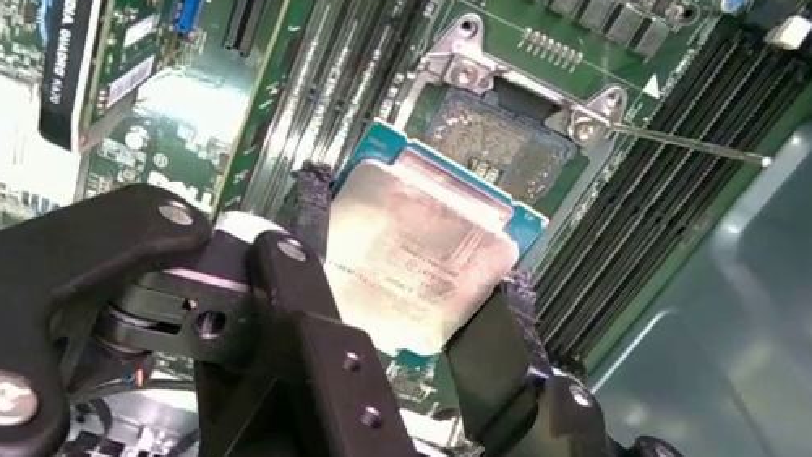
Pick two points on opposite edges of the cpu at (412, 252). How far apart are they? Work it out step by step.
Actual size ~ 4.2 cm
Edge pixels: (331, 204), (487, 297)
Apparent size = sqrt((487 - 331)**2 + (297 - 204)**2) = 182 px
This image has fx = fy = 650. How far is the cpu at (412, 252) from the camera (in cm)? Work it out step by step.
Distance from the camera = focal length * actual size / apparent size = 650 * 4.2 / 182 = 15.0 cm
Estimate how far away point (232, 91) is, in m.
0.225
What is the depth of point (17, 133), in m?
0.229
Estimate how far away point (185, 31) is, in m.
0.211
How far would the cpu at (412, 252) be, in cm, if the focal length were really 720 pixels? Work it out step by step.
Distance from the camera = focal length * actual size / apparent size = 720 * 4.2 / 182 = 16.6 cm
